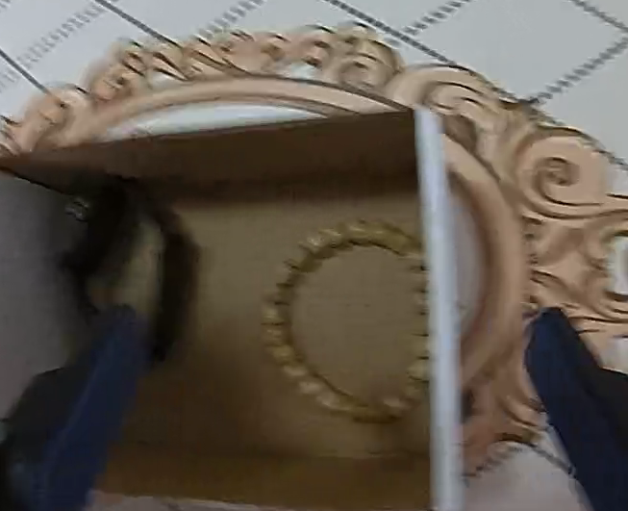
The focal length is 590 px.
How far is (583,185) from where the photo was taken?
0.723 ft

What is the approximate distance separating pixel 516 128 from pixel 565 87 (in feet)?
0.095

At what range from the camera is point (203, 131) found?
186mm

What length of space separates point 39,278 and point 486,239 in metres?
0.191

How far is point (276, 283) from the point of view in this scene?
0.241m

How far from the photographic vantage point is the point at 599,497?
0.274 feet

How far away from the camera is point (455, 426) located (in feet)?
0.511

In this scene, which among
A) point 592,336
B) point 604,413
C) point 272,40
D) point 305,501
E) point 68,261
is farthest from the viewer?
point 272,40

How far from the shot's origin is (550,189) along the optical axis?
0.224 meters

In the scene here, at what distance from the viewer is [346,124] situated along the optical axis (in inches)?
7.12

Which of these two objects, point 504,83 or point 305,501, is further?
point 504,83

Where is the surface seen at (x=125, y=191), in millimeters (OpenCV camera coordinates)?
(-78, -25, 237)

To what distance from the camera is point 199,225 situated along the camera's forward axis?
254mm

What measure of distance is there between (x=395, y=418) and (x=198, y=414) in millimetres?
83

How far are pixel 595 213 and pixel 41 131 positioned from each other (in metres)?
0.270

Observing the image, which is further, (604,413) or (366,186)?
(366,186)

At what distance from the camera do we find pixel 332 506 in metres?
0.164

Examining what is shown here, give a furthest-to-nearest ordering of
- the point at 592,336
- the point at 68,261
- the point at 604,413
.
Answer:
1. the point at 68,261
2. the point at 592,336
3. the point at 604,413

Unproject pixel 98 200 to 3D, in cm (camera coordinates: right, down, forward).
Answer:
(-9.0, -2.1, 23.7)

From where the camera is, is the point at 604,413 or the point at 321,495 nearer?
the point at 604,413

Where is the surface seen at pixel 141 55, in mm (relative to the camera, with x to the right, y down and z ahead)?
(-87, -98, 276)

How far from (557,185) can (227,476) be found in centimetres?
16.9

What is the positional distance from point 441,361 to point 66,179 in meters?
0.170
